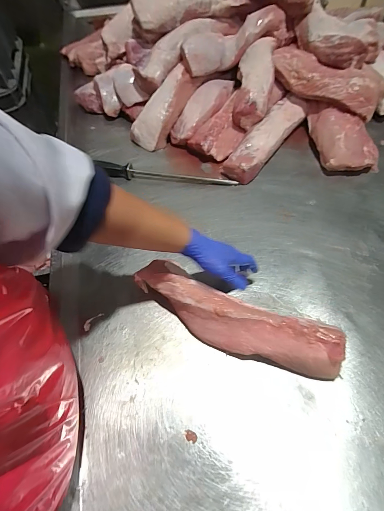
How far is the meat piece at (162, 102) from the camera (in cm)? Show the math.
Edges: (188, 73), (139, 146)
Actual span ≈ 26.5 cm
Span in the image = √((188 − 139)² + (146 − 73)²) = 88 px
Focal length ≈ 280 px
Depth = focal length × actual span / span in the image = 280 × 26.5 / 88 = 84.3 cm
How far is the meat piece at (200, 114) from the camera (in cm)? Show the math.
Edges: (232, 81), (171, 142)
Actual span ≈ 26.7 cm
Span in the image = √((232 − 171)² + (142 − 81)²) = 86 px
Depth = focal length × actual span / span in the image = 280 × 26.7 / 86 = 86.9 cm
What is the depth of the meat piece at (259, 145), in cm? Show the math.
Edges: (299, 99), (230, 179)
Actual span ≈ 31.3 cm
Span in the image = √((299 − 230)² + (179 − 99)²) = 106 px
Depth = focal length × actual span / span in the image = 280 × 31.3 / 106 = 82.7 cm
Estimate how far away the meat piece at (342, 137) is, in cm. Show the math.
Edges: (310, 137), (371, 137)
Actual span ≈ 17.9 cm
Span in the image = 371 − 310 = 61 px
Depth = focal length × actual span / span in the image = 280 × 17.9 / 61 = 82.2 cm
